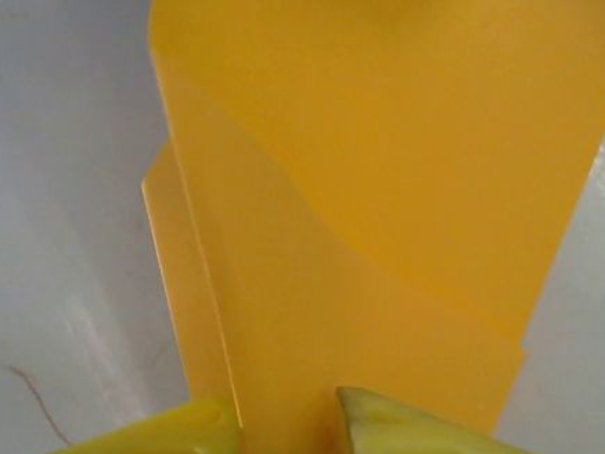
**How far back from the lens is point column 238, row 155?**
Depth: 13.0 cm.

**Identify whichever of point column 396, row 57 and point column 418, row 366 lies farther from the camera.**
point column 396, row 57

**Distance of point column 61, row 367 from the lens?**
The depth is 13.1 cm.

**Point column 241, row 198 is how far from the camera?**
It's about 12.7 cm away.

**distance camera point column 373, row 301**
It's roughly 11.9 cm from the lens.

